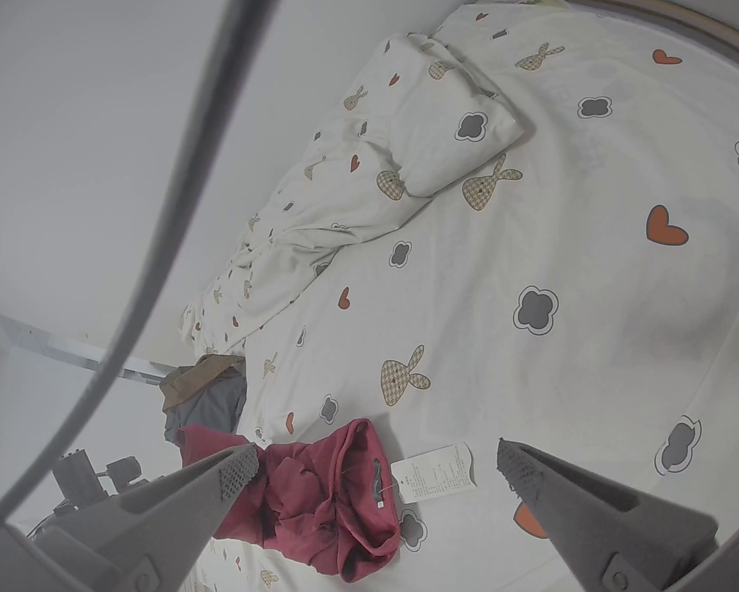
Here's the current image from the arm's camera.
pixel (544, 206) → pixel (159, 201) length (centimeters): 128.7
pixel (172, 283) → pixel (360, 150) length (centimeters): 132.2
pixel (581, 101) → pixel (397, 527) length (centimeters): 55.3
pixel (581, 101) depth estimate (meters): 0.247
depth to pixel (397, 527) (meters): 0.233
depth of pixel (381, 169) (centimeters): 40.7
